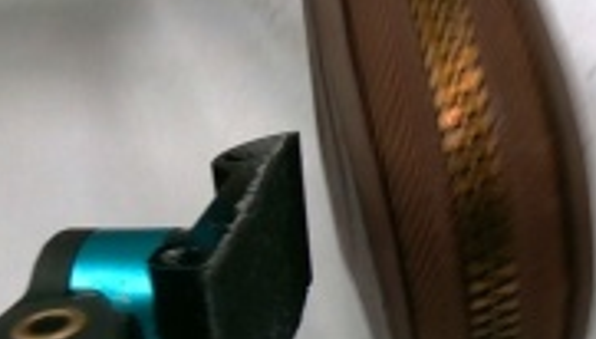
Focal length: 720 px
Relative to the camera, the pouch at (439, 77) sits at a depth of 0.09 metres.
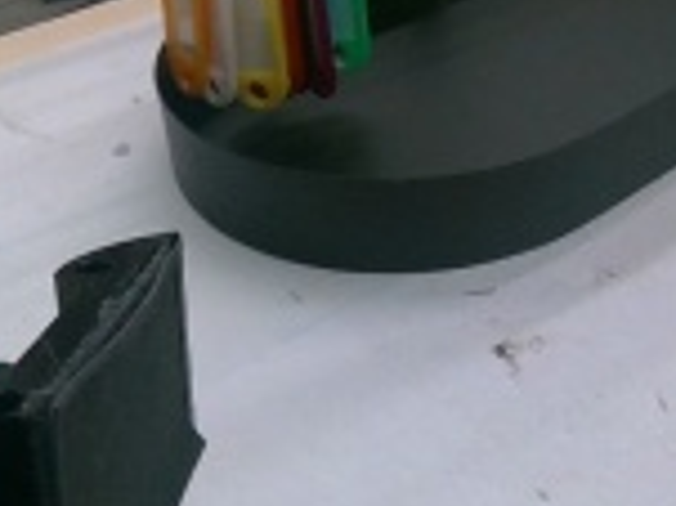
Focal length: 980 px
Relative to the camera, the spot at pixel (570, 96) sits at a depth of 0.33 metres.
